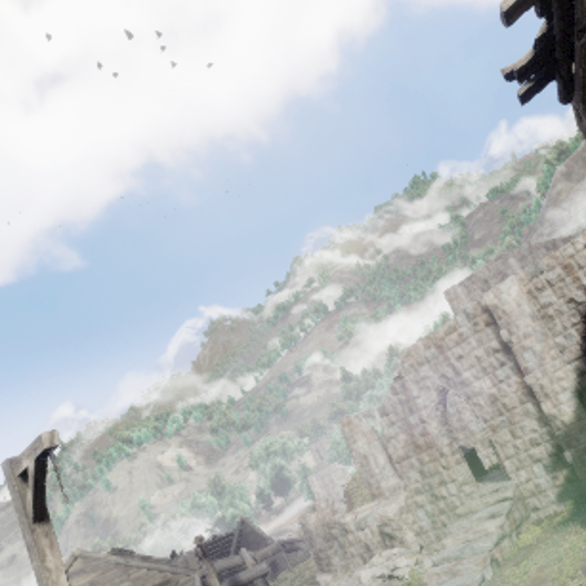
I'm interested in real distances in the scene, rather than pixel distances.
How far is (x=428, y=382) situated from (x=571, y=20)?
1525cm

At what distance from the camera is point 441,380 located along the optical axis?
21828 mm

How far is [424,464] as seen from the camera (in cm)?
2276

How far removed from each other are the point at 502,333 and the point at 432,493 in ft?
24.1

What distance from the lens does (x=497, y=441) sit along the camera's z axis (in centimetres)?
2027

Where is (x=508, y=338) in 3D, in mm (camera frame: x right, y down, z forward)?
(7184, 1534, 19231)

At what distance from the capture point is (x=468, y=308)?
67.9 feet

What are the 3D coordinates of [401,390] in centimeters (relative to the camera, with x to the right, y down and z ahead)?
(437, 384, 2331)

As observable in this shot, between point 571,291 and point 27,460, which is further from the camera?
point 571,291

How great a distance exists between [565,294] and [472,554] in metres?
8.57

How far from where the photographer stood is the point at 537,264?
1859 centimetres

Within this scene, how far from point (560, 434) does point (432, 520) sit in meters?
6.99

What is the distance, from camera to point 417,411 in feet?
74.9

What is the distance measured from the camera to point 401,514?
926 inches

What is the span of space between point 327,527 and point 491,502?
984 cm

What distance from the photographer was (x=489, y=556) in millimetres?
17400

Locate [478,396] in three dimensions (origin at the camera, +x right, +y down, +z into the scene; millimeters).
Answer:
(6629, 3671, 20705)

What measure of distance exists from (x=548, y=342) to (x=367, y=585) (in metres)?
12.0

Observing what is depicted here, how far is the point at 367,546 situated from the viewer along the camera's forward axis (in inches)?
1005
